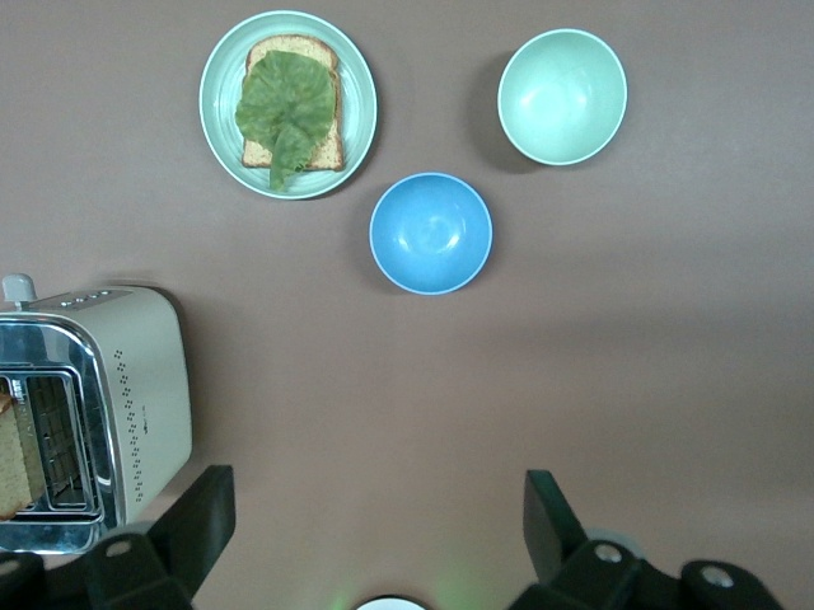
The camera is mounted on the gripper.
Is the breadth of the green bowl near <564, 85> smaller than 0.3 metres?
Yep
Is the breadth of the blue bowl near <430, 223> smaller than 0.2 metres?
Yep
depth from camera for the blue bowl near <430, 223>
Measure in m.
Close to 0.579 metres.
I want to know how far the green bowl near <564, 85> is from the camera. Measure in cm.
Looks like 54.8 centimetres.
